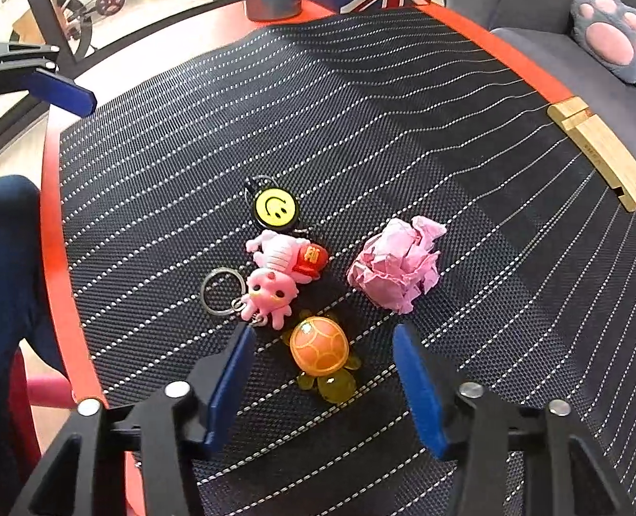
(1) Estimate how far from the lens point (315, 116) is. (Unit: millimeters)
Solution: 195 mm
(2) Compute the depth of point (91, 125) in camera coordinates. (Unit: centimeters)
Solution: 20 cm
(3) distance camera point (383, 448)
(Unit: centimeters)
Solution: 12 cm
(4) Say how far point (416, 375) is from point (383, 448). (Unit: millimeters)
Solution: 60 mm
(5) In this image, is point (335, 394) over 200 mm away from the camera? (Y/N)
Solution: N
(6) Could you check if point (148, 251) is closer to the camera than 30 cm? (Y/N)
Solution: Y
